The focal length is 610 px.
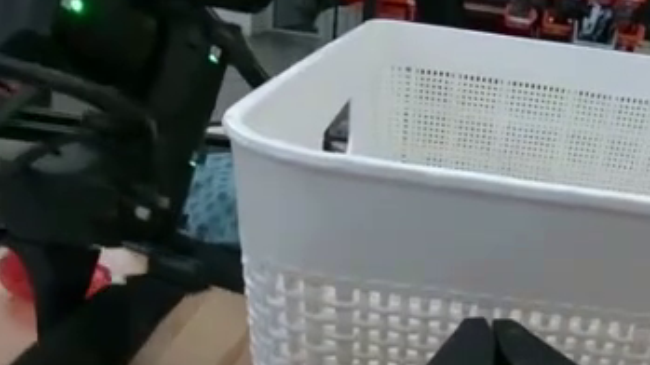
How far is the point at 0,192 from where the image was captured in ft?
1.007

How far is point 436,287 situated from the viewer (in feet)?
0.322

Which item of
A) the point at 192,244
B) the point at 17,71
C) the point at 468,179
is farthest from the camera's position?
the point at 192,244

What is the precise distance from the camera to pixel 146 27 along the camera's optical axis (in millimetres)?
319

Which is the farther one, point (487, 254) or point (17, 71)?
point (17, 71)

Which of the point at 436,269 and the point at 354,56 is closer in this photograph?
the point at 436,269

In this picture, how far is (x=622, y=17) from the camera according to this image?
78.54 inches

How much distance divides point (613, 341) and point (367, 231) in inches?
1.83

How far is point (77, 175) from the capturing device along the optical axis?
287mm

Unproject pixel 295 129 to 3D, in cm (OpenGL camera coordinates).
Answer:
(-0.7, 1.3, -16.2)

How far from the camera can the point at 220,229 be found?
0.509 meters

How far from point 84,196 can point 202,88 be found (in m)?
0.089

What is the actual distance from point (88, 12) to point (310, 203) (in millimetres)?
230

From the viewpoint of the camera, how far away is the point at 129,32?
311 millimetres

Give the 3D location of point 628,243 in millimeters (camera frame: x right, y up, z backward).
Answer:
(47, -9, -88)

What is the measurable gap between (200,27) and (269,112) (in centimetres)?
22.3

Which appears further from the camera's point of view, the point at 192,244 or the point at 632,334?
the point at 192,244

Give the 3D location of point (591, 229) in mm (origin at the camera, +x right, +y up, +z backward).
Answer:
(41, -7, -88)

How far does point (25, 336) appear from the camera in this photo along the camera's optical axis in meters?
0.415

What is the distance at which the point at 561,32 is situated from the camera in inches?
81.73

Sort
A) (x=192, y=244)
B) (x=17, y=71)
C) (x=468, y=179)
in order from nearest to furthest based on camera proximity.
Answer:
(x=468, y=179) → (x=17, y=71) → (x=192, y=244)

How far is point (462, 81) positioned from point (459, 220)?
284 mm

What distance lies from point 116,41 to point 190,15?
4.6 centimetres
